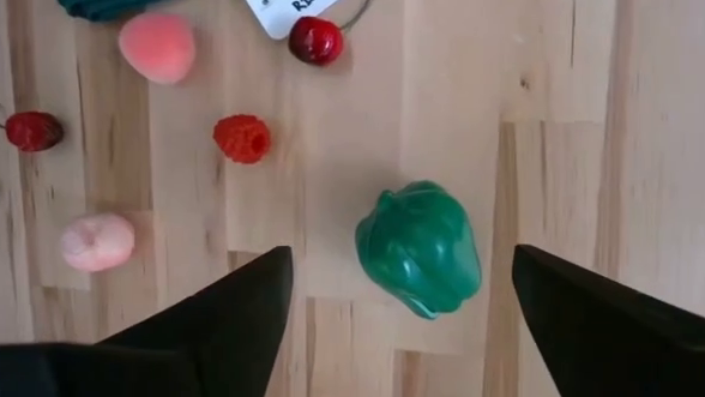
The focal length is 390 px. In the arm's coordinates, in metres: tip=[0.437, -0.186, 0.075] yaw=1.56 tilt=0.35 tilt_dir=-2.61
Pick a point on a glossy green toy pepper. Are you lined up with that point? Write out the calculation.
Glossy green toy pepper: at (417, 253)
Where the gripper would land: (416, 240)
Error right in the image: about 0.000 m
Error up in the image: about -0.005 m
Image right, in the arm's axes = (cos(yaw), sin(yaw)) = (cos(1.56), sin(1.56)) = (0.011, 1.000)
Image up, in the arm's axes = (-sin(yaw), cos(yaw)) = (-1.000, 0.011)
Move = error right * image right + error up * image up = 0.000 * (0.011, 1.000) + (-0.005) * (-1.000, 0.011) = (0.005, 0.000) m
New position = tip + move = (0.437, -0.186) + (0.005, 0.000) = (0.442, -0.186) m
Distance to move = sqrt(0.005^2 + 0.000^2) = 0.005 m
Lined up (within 0.02 m)? 0.005 < 0.02, so yes
